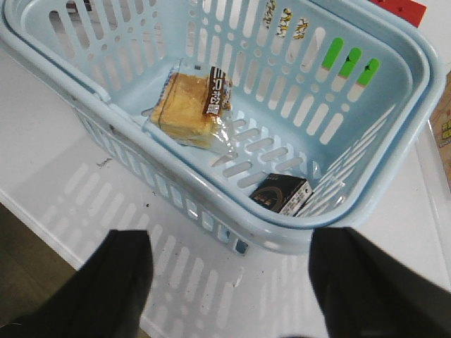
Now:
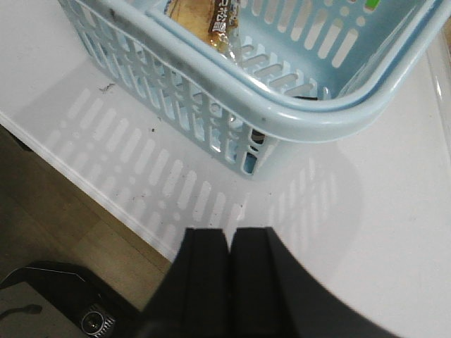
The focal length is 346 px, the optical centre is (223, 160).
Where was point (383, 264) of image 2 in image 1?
out of view
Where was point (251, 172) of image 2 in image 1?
[243, 252]
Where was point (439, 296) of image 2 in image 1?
out of view
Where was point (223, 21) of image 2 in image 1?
[217, 103]
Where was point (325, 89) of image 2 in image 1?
[315, 163]
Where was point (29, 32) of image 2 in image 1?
[31, 107]
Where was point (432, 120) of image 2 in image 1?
[418, 193]
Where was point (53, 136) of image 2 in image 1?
[49, 212]
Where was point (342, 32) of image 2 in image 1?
[328, 115]
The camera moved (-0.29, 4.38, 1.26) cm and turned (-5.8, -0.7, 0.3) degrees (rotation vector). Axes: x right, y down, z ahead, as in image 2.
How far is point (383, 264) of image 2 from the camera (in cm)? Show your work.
Same point in image 1: out of view, so can't triangulate
Estimated depth ≈ 34.1 cm
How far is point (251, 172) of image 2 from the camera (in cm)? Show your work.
Same point in image 1: (243, 252)
Lens distortion: small
Corrected for the turn = (243, 252) rotated by (5.8, 0.7, -0.3) degrees = (247, 215)
Parallax in y = 215 − 172 = 43 px
Pixels from centre = 215 − 160 = 55 px
Depth = (focal length × move down − pixels from centre × move ahead) ÷ parallax = (346 × 4.38 − 55 × 1.26) ÷ 43 = (1515.48 − 69.3) ÷ 43 = 1446.18 ÷ 43 = 33.6 cm
